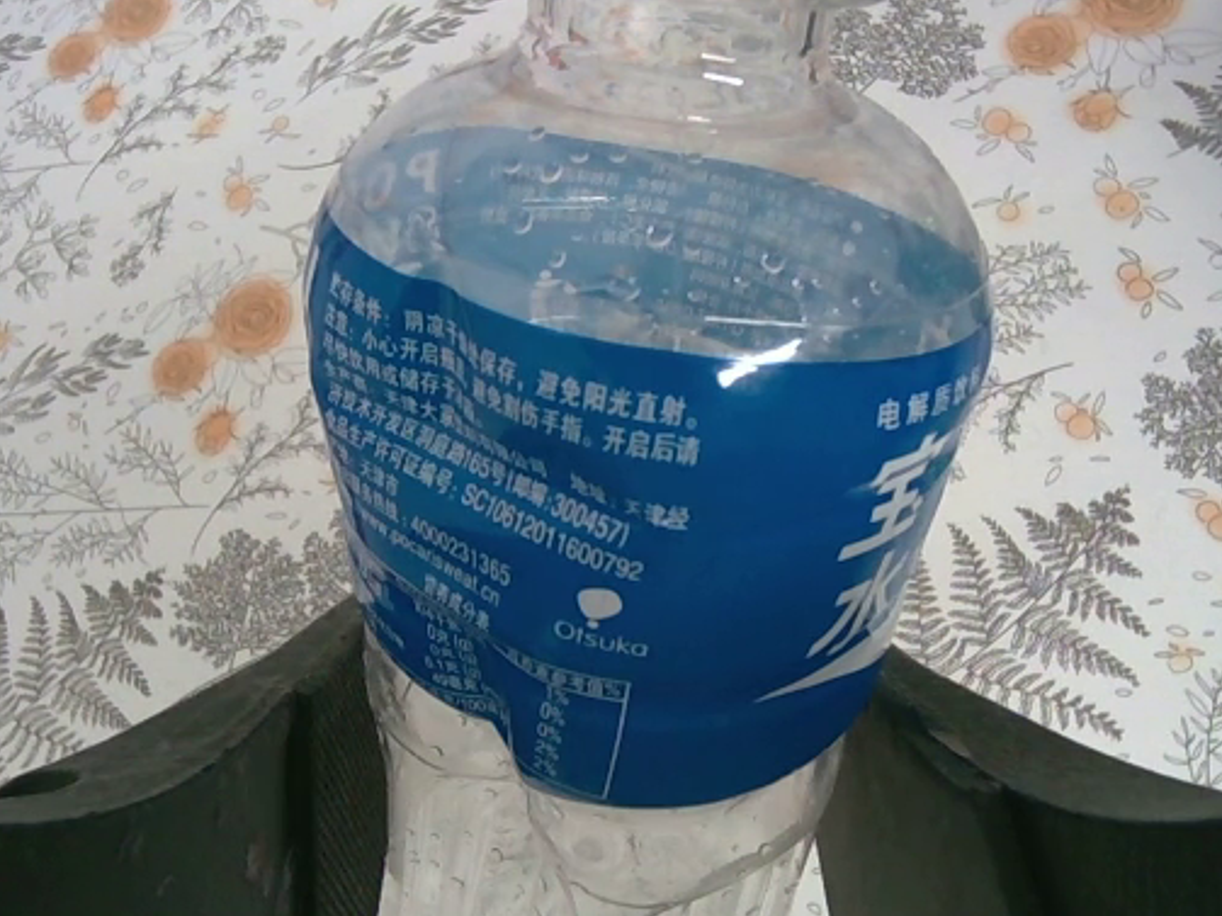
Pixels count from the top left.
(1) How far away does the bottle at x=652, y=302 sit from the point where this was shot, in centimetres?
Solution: ~7.4 centimetres.
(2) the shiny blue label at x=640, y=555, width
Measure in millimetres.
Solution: ~56 millimetres.
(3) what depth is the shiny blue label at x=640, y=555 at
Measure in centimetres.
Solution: ~7.7 centimetres.
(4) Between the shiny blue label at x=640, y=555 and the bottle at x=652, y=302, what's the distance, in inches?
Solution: ~0.8 inches.
